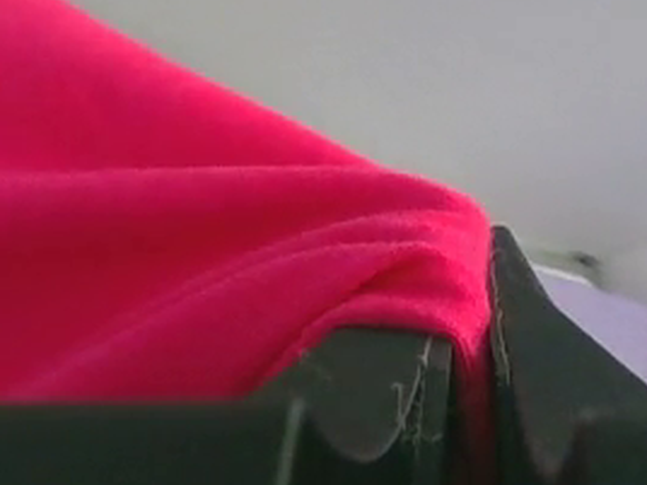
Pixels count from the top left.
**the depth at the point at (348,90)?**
From the lens, the point at (348,90) is about 77.4 cm away.

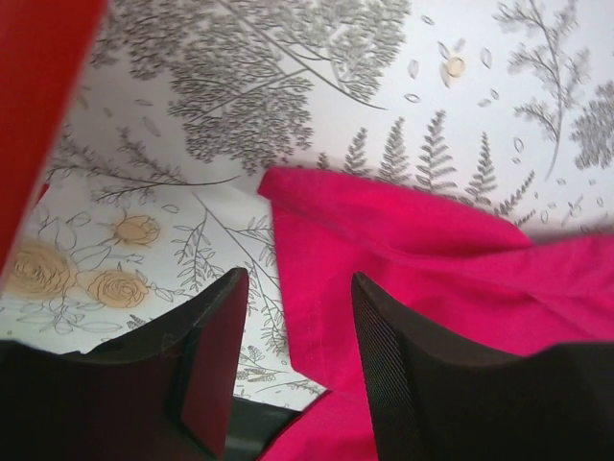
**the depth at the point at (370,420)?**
From the lens, the point at (370,420) is about 10.5 cm away.

